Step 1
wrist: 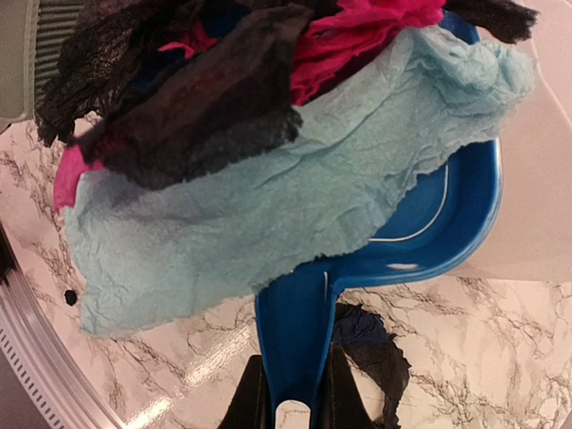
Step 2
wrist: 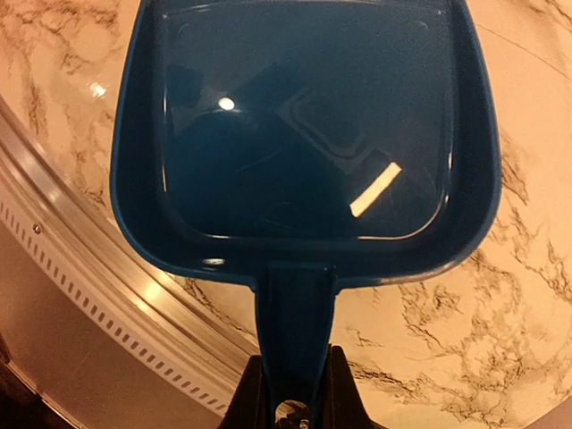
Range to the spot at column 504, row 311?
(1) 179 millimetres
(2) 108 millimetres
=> 1
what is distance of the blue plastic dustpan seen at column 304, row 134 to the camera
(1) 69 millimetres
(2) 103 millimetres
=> 2
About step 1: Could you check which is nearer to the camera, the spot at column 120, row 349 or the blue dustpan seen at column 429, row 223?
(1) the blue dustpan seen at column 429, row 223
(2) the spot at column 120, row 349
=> 1
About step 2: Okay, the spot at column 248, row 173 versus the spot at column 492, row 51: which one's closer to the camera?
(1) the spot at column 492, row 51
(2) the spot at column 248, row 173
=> 2
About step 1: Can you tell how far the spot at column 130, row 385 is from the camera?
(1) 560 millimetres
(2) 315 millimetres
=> 2
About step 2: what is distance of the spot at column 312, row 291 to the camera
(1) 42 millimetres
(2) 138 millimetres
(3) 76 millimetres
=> 3
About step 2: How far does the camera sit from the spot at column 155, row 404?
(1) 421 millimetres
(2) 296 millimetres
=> 2
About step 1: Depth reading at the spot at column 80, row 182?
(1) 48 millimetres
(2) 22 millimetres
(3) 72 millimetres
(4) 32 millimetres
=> 3
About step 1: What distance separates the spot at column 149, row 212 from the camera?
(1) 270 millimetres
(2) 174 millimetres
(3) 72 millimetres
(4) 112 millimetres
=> 3
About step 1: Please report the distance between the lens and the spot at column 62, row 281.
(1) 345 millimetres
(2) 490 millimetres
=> 1
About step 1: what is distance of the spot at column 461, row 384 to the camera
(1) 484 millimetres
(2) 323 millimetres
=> 2
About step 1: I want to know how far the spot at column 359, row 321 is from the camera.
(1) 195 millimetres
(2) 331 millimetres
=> 2
